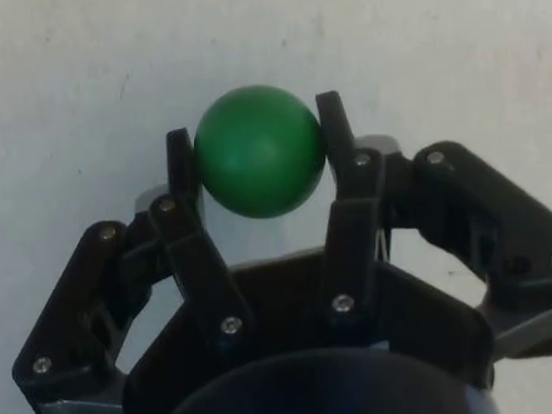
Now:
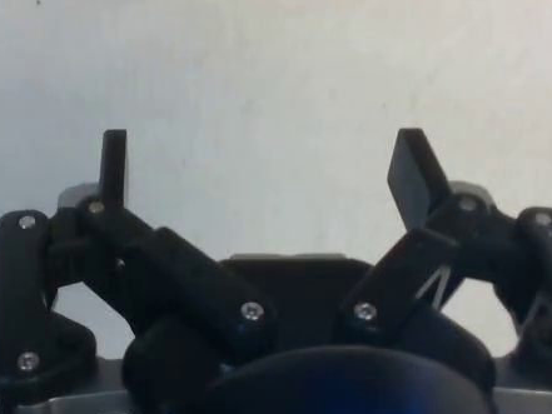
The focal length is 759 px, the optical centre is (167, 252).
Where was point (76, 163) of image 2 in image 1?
out of view
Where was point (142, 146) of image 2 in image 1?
[27, 166]
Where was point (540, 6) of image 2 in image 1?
out of view
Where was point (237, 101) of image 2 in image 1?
[109, 85]
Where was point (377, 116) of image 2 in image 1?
[281, 59]
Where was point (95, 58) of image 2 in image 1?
out of view
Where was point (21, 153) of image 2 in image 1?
out of view
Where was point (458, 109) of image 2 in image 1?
[380, 22]
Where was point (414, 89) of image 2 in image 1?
[314, 11]
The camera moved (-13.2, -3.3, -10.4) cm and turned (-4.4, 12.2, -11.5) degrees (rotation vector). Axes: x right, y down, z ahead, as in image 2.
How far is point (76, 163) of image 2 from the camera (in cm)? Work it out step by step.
In image 1: out of view, so can't triangulate
Depth by eye ~ 50.1 cm
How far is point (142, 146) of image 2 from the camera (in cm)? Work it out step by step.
In image 1: (27, 166)
Lens distortion: small
Corrected for the turn = (27, 166) rotated by (4.4, -12.2, 11.5) degrees = (-124, 54)
Disparity in x = -124 - 142 = -266 px
Pixels from centre = -124 - 167 = -291 px
Depth = (focal length * move right - pixels from centre * move ahead) / disparity = (759 * (-13.2) - (-291) * (-10.4)) / (-266) = (-10018.8 - 3026.4) / (-266) = -13045.2 / (-266) = 49.0 cm
